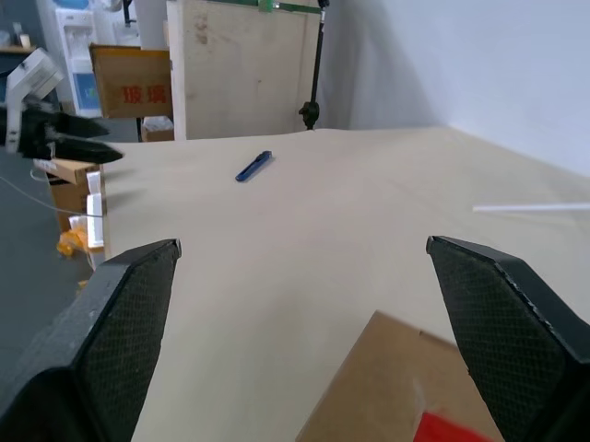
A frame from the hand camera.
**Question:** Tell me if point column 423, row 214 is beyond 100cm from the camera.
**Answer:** No

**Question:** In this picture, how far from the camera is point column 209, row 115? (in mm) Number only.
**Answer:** 992

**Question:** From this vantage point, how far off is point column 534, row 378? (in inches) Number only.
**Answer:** 2.4

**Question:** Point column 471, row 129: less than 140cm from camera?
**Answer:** Yes

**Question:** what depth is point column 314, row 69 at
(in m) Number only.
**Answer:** 1.009

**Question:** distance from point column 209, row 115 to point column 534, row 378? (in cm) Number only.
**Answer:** 101.5

